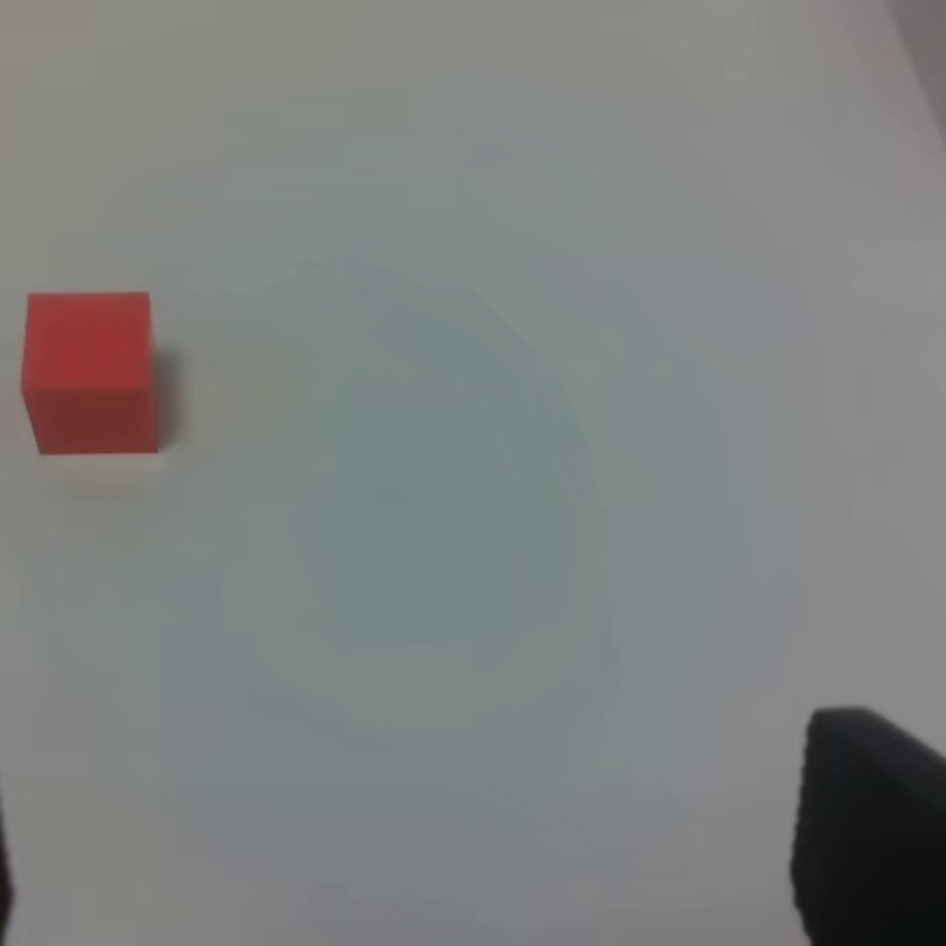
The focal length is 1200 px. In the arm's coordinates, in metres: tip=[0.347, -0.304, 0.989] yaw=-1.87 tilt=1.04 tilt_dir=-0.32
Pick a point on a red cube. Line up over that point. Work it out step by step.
Red cube: at (91, 343)
Where the gripper would land: below the image
Error right in the image ≈ -0.072 m
Error up in the image ≈ 0.224 m
Image right, in the arm's axes = (cos(yaw), sin(yaw)) = (cos(-1.87), sin(-1.87)) = (-0.295, -0.956)
Image up, in the arm's axes = (-sin(yaw), cos(yaw)) = (0.956, -0.295)
Move = error right * image right + error up * image up = -0.072 * (-0.295, -0.956) + 0.224 * (0.956, -0.295) = (0.235, 0.003) m
New position = tip + move = (0.347, -0.304) + (0.235, 0.003) = (0.582, -0.301) m
Length of the move = sqrt(0.235^2 + 0.003^2) = 0.235 m
Lined up before the move (within 0.02 m)? 0.235 >= 0.02, so no
